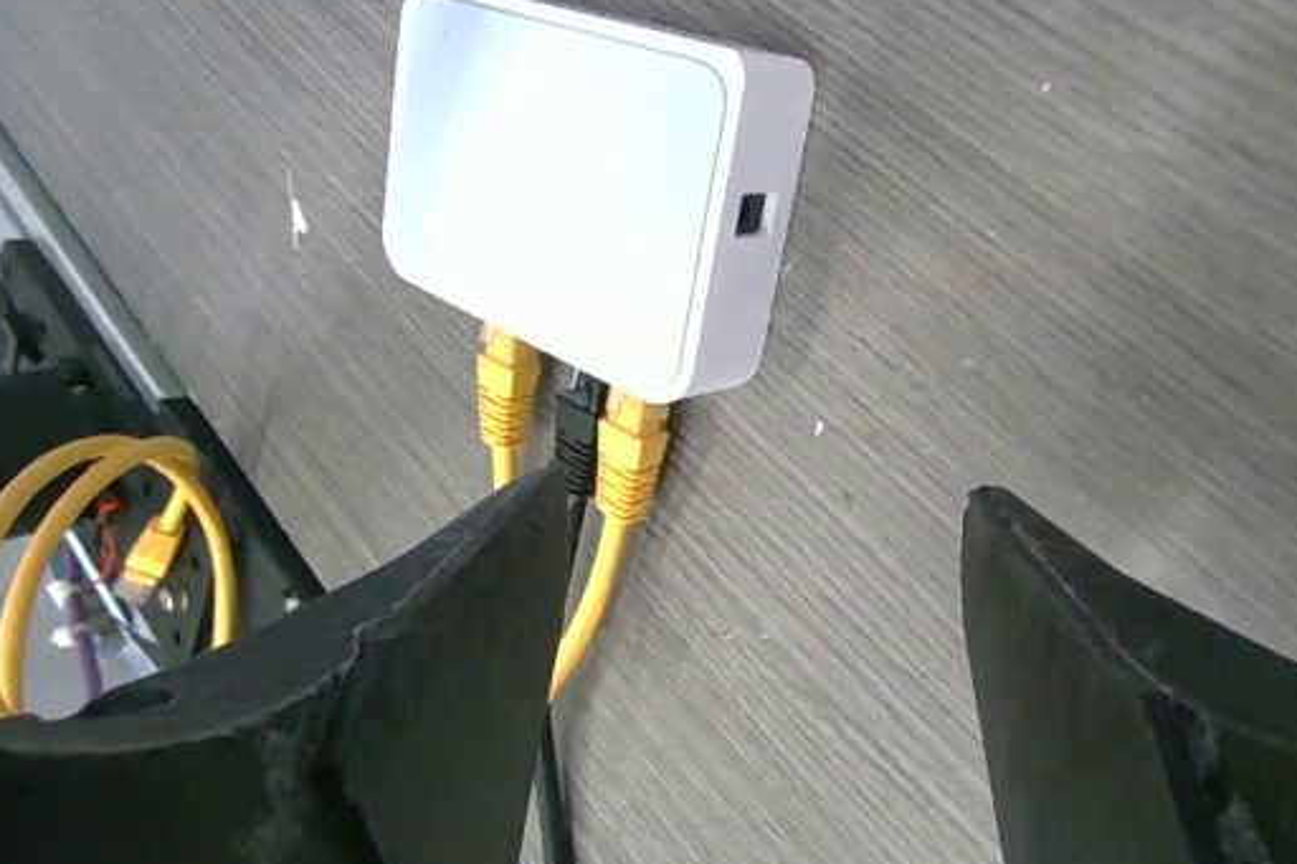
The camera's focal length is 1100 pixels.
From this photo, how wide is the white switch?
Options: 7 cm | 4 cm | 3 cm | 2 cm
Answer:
7 cm
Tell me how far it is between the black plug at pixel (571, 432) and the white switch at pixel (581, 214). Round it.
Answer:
5 cm
